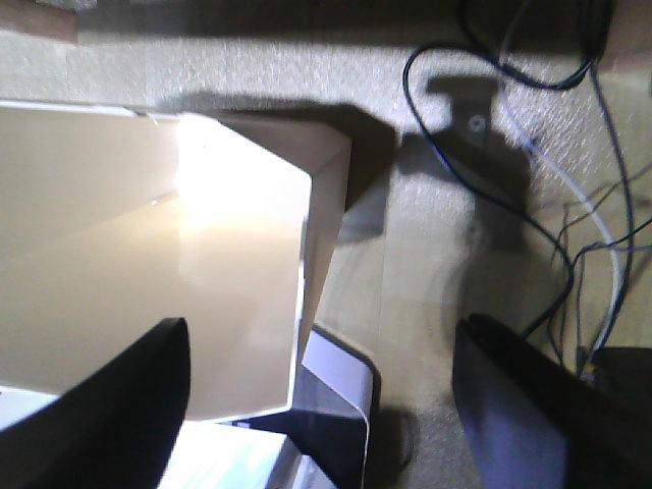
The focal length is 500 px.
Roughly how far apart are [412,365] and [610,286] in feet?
0.995

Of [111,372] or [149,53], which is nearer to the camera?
[111,372]

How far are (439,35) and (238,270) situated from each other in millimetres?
408

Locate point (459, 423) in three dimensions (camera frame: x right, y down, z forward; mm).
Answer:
(205, 301, 785)

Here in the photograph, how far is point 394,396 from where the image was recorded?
2.625 feet

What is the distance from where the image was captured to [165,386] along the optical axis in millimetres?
102

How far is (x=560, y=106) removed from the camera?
2.218 ft

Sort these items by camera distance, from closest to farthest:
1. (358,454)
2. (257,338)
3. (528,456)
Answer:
(528,456)
(257,338)
(358,454)

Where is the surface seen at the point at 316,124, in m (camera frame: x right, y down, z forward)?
(-0.015, -0.145, 0.700)

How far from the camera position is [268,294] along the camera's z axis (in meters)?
0.538

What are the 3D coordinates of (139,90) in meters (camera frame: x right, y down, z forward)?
(-0.284, -0.211, 0.767)

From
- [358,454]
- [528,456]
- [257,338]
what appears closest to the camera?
[528,456]

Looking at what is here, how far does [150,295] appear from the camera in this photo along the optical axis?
488mm

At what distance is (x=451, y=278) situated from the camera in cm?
73.9

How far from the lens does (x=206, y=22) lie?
73.7 centimetres

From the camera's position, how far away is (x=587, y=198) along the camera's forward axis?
0.705m

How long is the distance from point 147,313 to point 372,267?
38.2 cm

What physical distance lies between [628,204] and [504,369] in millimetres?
700

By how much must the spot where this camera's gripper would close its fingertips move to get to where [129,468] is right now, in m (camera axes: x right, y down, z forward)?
(-0.034, 0.011, -0.033)

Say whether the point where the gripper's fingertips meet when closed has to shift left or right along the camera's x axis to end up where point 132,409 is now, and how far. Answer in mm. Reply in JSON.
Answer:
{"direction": "left", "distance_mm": 34}

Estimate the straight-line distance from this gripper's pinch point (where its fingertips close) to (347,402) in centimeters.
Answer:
58.9

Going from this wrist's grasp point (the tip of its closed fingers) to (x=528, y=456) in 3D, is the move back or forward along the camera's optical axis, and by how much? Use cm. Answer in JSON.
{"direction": "back", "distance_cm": 3.2}

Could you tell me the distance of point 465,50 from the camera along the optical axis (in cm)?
67.6

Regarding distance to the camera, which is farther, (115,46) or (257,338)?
(115,46)

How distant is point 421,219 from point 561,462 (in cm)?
66.2

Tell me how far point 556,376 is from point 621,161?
2.310ft

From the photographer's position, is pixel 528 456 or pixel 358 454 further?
pixel 358 454
